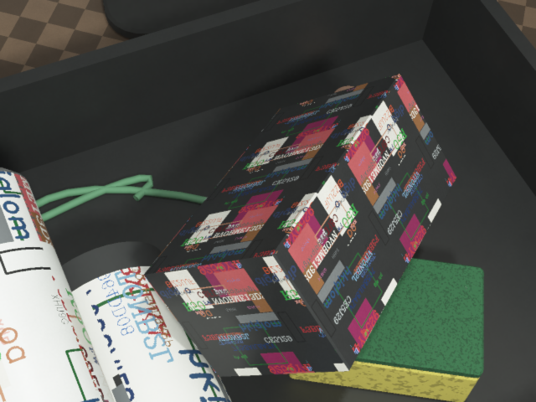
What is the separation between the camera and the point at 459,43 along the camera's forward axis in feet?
1.908

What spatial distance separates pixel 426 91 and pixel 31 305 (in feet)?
1.031

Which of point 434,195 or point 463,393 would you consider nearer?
point 434,195

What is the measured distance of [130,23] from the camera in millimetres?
607

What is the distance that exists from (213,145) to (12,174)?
17.8 centimetres

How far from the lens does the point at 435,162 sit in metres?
0.450

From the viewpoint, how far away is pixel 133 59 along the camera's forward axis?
0.513 m

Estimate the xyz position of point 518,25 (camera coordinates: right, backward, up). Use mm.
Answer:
(169, -639, 118)

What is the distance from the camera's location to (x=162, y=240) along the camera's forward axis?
0.530 m

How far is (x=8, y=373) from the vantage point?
1.193 ft

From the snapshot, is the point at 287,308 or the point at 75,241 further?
the point at 75,241

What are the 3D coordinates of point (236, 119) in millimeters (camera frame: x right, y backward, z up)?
(-19, -579, 50)

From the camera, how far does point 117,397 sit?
0.413m

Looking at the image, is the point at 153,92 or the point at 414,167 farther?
the point at 153,92

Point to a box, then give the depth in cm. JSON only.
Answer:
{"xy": [306, 234], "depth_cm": 37.2}

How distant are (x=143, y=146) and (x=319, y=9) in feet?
0.429

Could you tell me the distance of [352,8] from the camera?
563 mm

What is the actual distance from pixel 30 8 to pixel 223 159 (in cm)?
17.4
